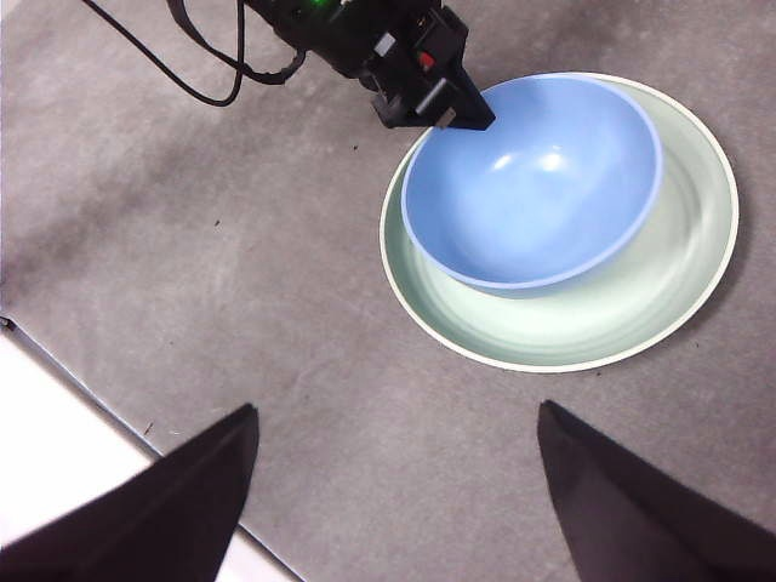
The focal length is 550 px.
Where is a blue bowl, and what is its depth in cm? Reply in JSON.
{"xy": [518, 205], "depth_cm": 35.4}
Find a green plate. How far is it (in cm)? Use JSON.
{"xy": [637, 300], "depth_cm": 30.7}
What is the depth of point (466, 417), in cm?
31.1
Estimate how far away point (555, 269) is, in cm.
32.5
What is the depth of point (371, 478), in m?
0.312
